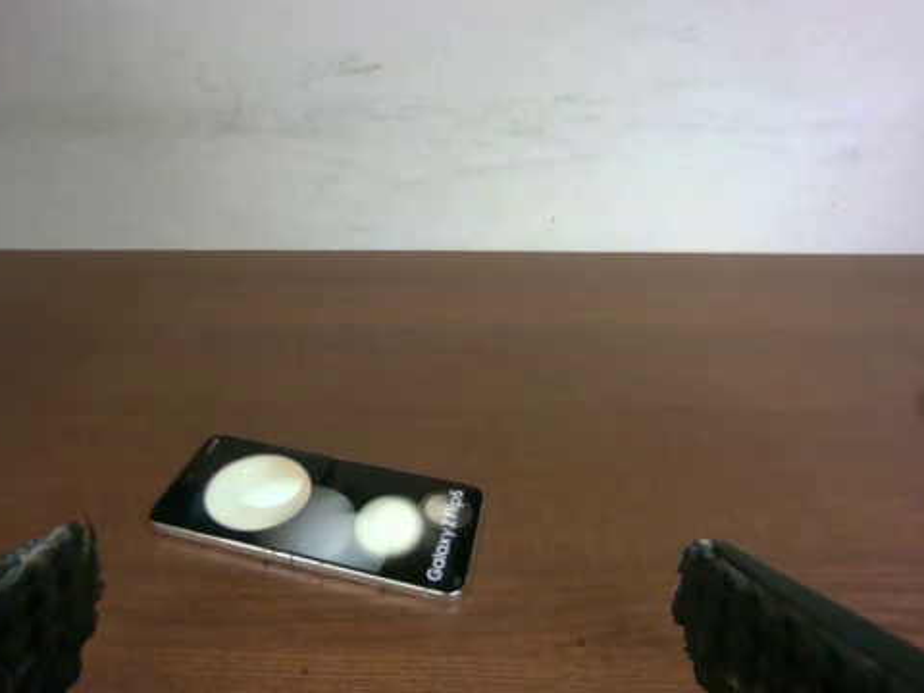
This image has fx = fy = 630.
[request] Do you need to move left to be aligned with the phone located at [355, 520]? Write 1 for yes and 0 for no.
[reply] 1
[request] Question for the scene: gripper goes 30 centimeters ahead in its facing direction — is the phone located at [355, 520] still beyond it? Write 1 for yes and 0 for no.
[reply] 0
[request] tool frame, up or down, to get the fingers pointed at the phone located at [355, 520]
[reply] down
